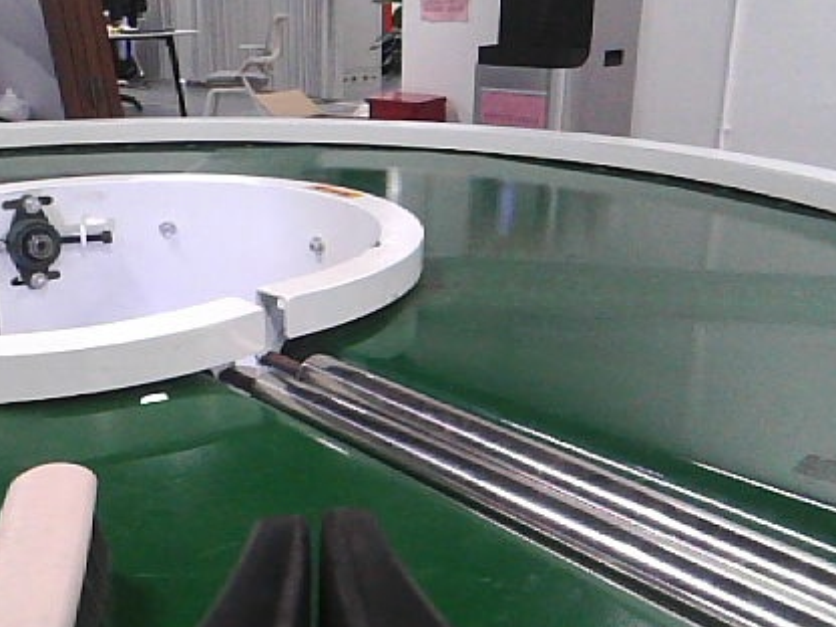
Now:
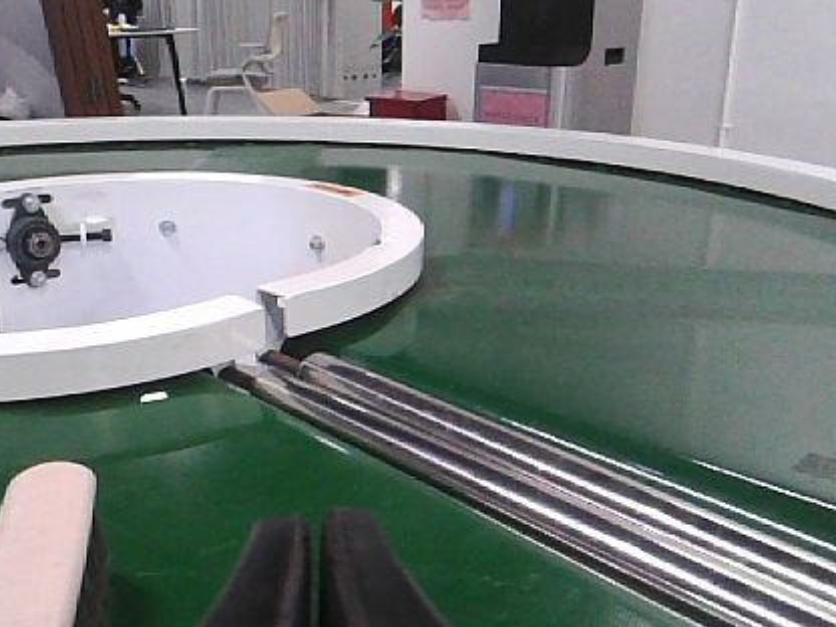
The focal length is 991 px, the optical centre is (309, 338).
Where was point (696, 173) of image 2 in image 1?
[694, 175]
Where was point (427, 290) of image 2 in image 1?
[426, 291]
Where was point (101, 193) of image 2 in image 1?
[101, 195]
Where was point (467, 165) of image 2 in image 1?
[466, 167]
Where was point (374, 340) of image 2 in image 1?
[374, 342]
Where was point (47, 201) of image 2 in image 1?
[47, 203]
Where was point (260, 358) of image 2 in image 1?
[260, 360]
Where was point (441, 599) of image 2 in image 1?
[440, 600]
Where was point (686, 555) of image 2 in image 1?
[684, 556]
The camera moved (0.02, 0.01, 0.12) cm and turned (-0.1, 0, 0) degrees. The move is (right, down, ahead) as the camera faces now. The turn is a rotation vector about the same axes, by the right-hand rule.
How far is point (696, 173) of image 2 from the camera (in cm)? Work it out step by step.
In image 1: (694, 175)
Lens distortion: small
Without the rotation = (694, 175) rotated by (0.1, 0, 0) degrees = (694, 173)
Parallax in x = 694 - 696 = -2 px, too small to triangulate
Depth by eye ≈ 127.6 cm
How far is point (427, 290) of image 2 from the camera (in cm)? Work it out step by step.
In image 1: (426, 291)
Lens distortion: small
Without the rotation = (426, 291) rotated by (0.1, 0, 0) degrees = (426, 289)
Parallax in x = 426 - 427 = -1 px, too small to triangulate
Depth by eye ≈ 86.5 cm
